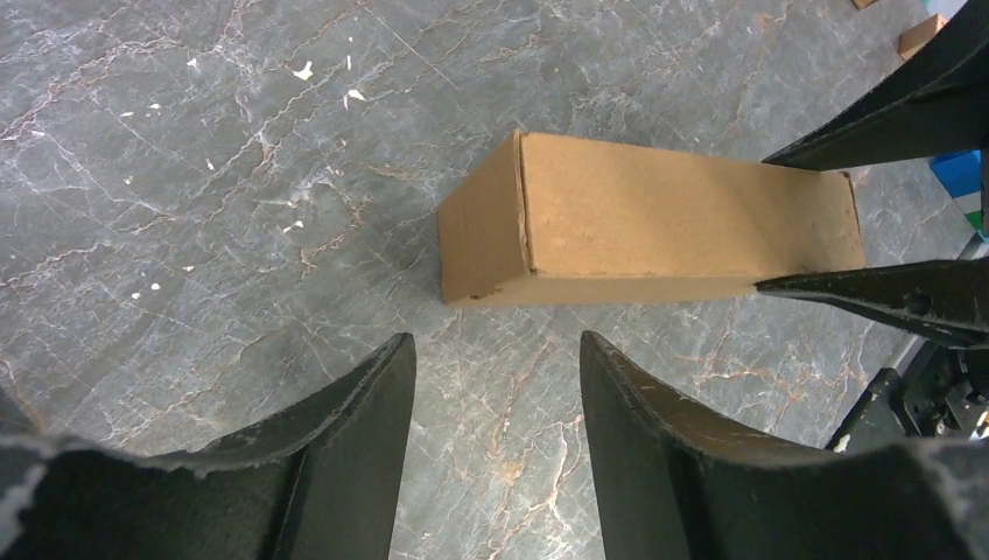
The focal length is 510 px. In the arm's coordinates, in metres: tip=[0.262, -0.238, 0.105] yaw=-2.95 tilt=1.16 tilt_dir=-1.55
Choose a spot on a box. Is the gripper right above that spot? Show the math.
Box: at (586, 221)
Spot straight below the gripper: (421, 368)
Gap right in the image ≈ 0.032 m
Gap up in the image ≈ 0.043 m
Image right, in the arm's axes = (cos(yaw), sin(yaw)) = (cos(-2.95), sin(-2.95)) = (-0.982, -0.190)
Image up, in the arm's axes = (-sin(yaw), cos(yaw)) = (0.190, -0.982)
Move = gap right · image right + gap up · image up = 0.032 · (-0.982, -0.190) + 0.043 · (0.190, -0.982) = (-0.023, -0.048) m
Target = tip + move = (0.262, -0.238) + (-0.023, -0.048) = (0.239, -0.286) m
Distance to move = √((-0.023)² + (-0.048)²) = 0.053 m
Lined up (within 0.02 m)? 0.053 ≥ 0.02, so no
